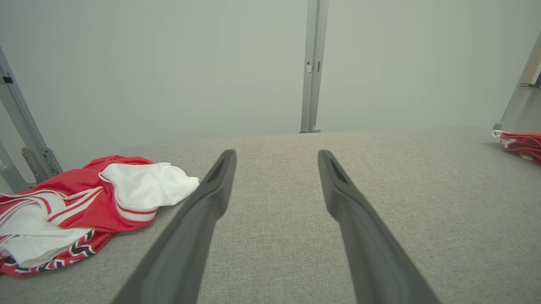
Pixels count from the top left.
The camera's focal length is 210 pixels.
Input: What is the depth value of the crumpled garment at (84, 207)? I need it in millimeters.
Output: 247 mm
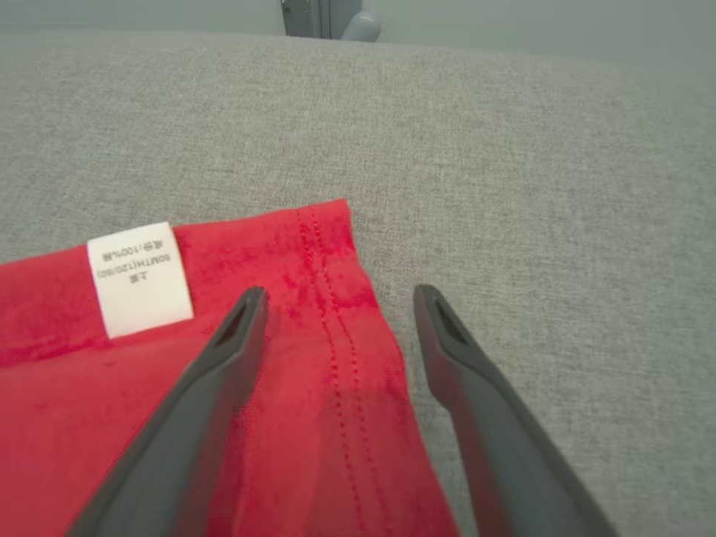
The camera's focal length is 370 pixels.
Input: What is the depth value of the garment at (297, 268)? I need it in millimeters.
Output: 135 mm
